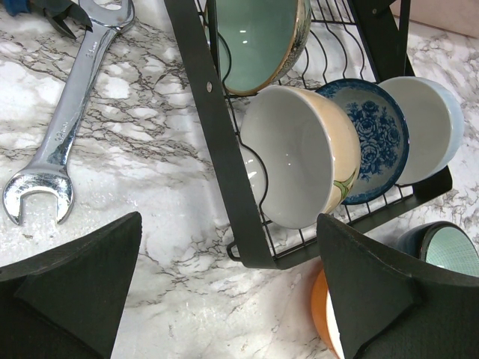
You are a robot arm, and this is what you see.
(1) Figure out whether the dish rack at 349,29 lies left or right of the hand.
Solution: Right, no doubt.
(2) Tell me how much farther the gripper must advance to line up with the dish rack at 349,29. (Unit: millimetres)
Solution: Around 379 millimetres forward.
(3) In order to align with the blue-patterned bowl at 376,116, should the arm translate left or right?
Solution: From what I can see, right.
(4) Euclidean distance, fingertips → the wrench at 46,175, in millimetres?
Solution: Around 158 millimetres, I'd say.
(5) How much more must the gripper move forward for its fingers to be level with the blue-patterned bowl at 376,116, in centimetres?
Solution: Still 15.3 centimetres.
